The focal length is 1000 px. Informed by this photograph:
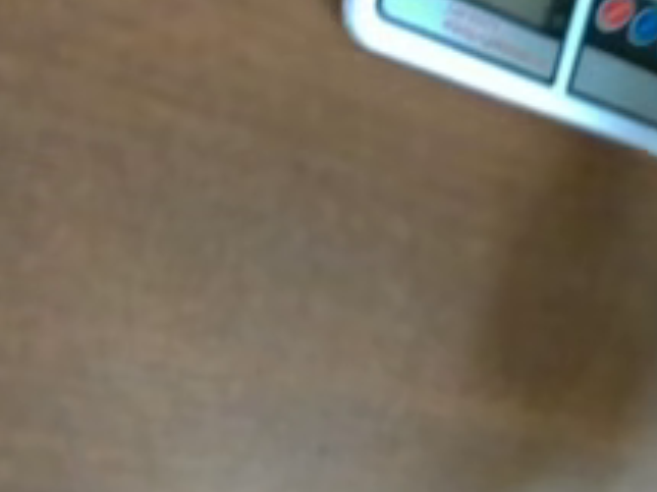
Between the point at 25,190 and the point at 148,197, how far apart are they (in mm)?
32

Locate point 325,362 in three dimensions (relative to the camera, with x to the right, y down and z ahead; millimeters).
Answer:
(0, 37, 313)

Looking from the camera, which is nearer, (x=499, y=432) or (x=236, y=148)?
(x=236, y=148)

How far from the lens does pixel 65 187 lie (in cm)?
28.2

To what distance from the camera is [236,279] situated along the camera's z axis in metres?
0.301

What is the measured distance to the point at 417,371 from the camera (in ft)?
1.071

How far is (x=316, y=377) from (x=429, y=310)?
0.146ft

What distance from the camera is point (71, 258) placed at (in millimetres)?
283

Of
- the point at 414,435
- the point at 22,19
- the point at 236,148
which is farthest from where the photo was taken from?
the point at 414,435

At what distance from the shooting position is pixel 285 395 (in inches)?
12.15

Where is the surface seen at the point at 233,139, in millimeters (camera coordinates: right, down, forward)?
(-27, -31, 300)

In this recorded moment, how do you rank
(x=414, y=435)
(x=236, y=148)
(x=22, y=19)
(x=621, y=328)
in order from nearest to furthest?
1. (x=22, y=19)
2. (x=236, y=148)
3. (x=414, y=435)
4. (x=621, y=328)

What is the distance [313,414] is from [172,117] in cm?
9.9

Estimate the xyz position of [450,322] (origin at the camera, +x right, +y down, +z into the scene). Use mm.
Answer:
(42, 26, 331)

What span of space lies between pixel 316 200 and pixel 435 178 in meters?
0.043

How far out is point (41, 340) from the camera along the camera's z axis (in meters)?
0.281

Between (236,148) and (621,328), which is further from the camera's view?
(621,328)

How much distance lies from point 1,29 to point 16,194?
0.141 ft

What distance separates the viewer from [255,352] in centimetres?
30.4

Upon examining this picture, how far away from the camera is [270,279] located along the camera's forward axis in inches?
12.04

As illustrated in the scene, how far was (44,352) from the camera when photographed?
0.281 metres

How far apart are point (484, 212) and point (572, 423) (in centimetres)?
8.6
